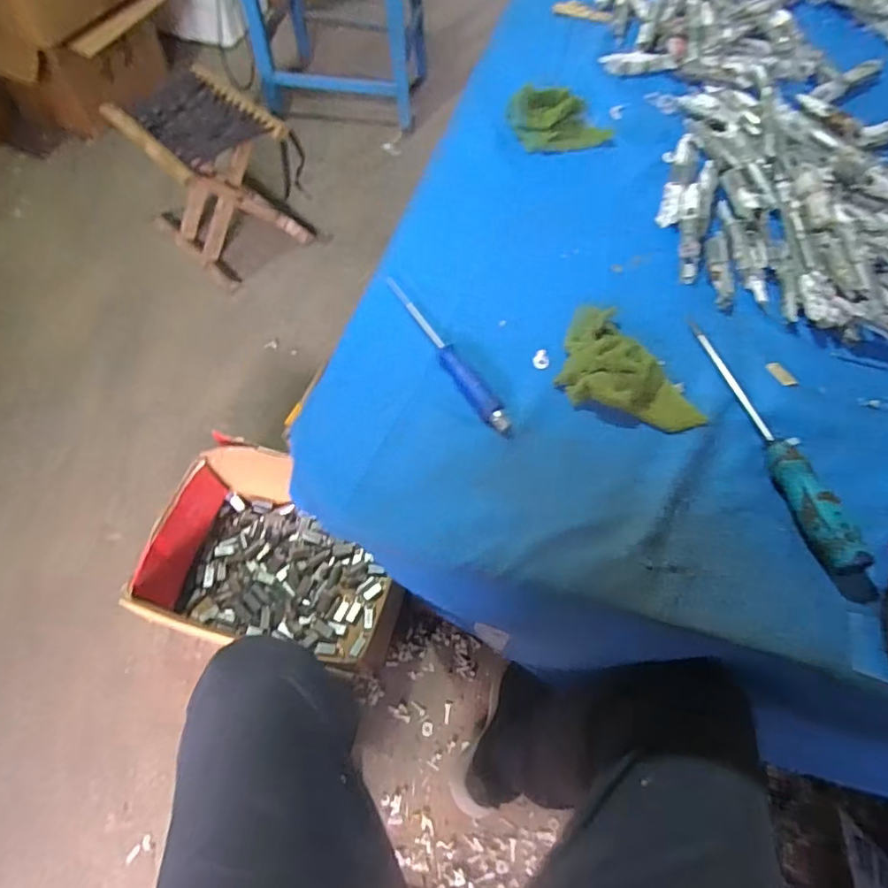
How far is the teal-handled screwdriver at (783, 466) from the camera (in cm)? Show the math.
Opposite edges: (694, 326), (848, 575)
Physical size parallel to the image plane ~ 23.3 cm
Apparent size = sqrt((848 - 694)**2 + (575 - 326)**2) = 293 px
Focal length ~ 550 px
Distance = focal length * physical size / apparent size = 550 * 23.3 / 293 = 43.7 cm
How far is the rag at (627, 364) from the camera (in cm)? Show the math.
Opposite edges: (577, 308), (684, 432)
Physical size parallel to the image plane ~ 13.5 cm
Apparent size = sqrt((684 - 577)**2 + (432 - 308)**2) = 164 px
Distance = focal length * physical size / apparent size = 550 * 13.5 / 164 = 45.3 cm
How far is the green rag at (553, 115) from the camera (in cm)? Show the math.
Opposite edges: (509, 125), (613, 133)
Physical size parallel to the image plane ~ 11.8 cm
Apparent size = sqrt((613 - 509)**2 + (133 - 125)**2) = 104 px
Distance = focal length * physical size / apparent size = 550 * 11.8 / 104 = 62.4 cm
